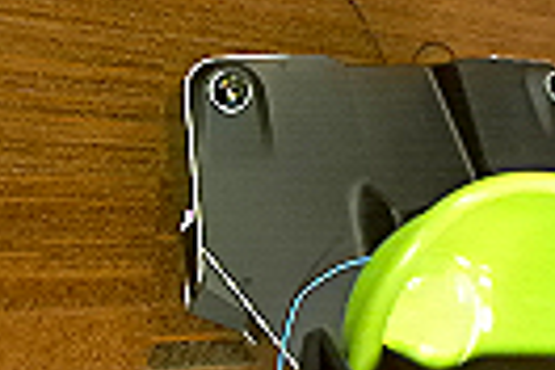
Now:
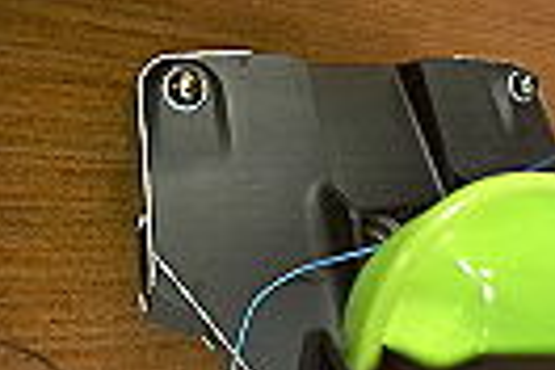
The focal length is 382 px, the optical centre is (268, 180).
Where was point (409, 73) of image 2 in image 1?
[444, 74]
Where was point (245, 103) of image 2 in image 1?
[287, 104]
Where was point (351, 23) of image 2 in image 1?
[381, 25]
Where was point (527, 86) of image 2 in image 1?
out of view
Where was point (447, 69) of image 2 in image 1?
[484, 69]
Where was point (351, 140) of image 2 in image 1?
[388, 141]
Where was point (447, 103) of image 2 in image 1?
[484, 103]
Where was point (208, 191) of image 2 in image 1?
[253, 189]
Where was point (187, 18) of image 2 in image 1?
[221, 23]
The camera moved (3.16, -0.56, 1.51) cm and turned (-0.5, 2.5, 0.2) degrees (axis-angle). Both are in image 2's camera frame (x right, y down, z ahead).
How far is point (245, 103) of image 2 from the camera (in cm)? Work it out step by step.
Same point in image 1: (287, 104)
Lens distortion: small
Without the rotation = (287, 104) rotated by (0.5, -2.5, -0.2) degrees = (270, 101)
Disparity in x = 270 - 245 = 25 px
Pixels from centre = 270 - 268 = 2 px
Depth = (focal length × move right - pixels from centre × move ahead) / disparity = (382 × 3.16 - 2 × 1.51) / 25 = (1207.12 - 3.02) / 25 = 1204.1 / 25 = 48.2 cm
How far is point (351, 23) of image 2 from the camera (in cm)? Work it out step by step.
Same point in image 1: (381, 25)
Lens distortion: small
Without the rotation = (381, 25) rotated by (0.5, -2.5, -0.2) degrees = (363, 23)
Disparity in x = 363 - 351 = 12 px
Pixels from centre = 363 - 268 = 95 px
Depth = (focal length × move right - pixels from centre × move ahead) / disparity = (382 × 3.16 - 95 × 1.51) / 12 = (1207.12 - 143.45) / 12 = 1063.67 / 12 = 88.6 cm
